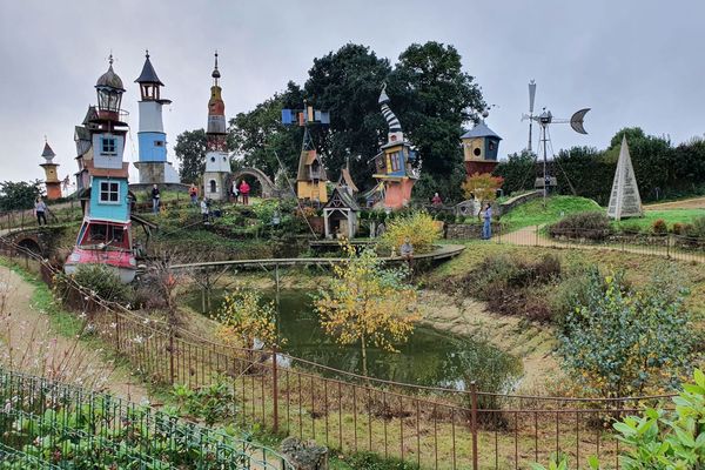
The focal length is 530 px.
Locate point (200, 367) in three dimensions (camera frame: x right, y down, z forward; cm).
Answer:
(-332, 288, 1146)

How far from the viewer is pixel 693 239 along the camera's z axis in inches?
692

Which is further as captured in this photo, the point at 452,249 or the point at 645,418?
the point at 452,249

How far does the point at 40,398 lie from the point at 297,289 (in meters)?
20.1

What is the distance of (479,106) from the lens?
47375mm

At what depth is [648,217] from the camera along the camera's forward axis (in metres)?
23.0

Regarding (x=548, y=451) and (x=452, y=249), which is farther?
(x=452, y=249)

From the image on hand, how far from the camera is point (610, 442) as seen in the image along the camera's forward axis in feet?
25.3

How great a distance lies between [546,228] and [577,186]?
14769 millimetres

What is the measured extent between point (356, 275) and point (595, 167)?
28.6m

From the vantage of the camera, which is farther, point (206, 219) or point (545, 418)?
point (206, 219)

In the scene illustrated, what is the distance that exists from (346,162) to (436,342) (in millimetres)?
29062

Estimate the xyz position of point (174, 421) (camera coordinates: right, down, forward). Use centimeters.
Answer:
(-159, 166, 469)

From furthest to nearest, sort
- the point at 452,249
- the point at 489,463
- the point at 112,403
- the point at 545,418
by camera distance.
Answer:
1. the point at 452,249
2. the point at 545,418
3. the point at 489,463
4. the point at 112,403

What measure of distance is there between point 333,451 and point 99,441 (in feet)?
11.2

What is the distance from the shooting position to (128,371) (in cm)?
1009

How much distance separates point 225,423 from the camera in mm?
7797

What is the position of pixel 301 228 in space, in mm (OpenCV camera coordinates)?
(-3080, -389, 31688)

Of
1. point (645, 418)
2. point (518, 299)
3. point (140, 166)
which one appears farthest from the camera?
point (140, 166)

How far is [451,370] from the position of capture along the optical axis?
13617mm

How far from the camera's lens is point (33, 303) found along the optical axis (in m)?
14.2

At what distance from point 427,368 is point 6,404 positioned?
1091 centimetres

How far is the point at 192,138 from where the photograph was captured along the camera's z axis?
64125 mm
